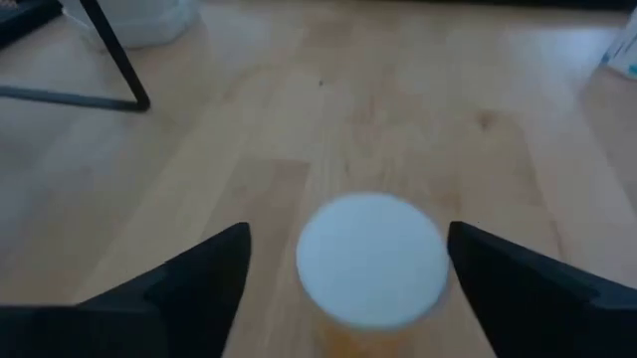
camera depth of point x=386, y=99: 25.4 centimetres
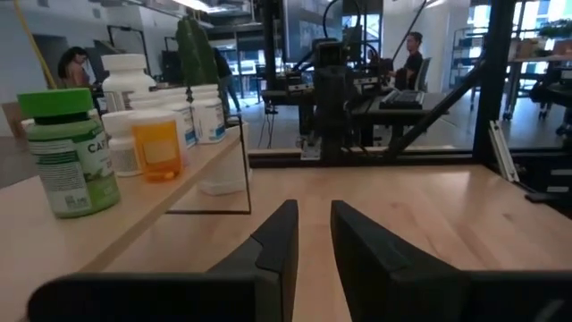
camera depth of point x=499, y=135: 64.5 centimetres
